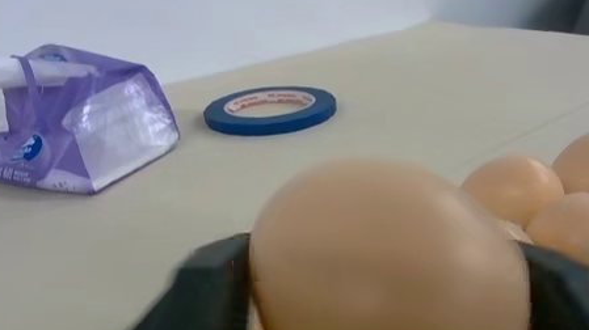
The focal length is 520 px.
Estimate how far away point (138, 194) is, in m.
0.325
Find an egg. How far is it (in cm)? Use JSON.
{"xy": [392, 300], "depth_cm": 7.5}
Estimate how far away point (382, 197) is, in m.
0.083
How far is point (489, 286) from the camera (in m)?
0.077
